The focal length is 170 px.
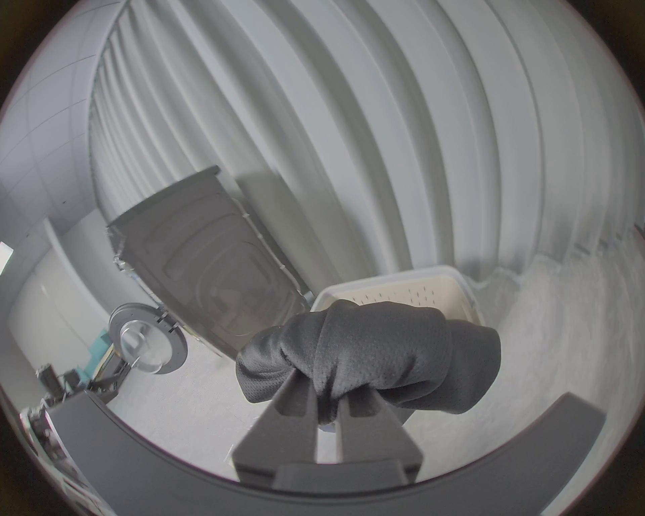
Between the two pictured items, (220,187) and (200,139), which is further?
(200,139)

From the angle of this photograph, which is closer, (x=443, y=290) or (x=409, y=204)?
(x=443, y=290)

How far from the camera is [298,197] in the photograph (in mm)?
610

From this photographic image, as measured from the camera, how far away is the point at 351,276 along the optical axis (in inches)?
31.97

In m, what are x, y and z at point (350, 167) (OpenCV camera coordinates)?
(0.088, -0.284, 0.506)

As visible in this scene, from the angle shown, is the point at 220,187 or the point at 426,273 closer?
the point at 426,273

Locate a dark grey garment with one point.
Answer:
(376, 359)

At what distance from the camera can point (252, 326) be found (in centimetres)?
53.8

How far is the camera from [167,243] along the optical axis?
36.3 centimetres

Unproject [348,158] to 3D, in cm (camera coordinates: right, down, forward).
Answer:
(7.9, -30.2, 48.1)

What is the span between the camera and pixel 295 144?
544mm

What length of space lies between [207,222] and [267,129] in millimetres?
365

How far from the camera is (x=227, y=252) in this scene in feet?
1.691

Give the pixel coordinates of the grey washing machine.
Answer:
(209, 269)

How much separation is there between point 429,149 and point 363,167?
20.8 centimetres

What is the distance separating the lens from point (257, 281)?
59.4 cm

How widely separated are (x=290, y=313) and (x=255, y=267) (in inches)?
9.65

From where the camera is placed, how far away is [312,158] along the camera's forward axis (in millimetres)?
584

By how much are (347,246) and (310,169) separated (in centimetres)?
35.0
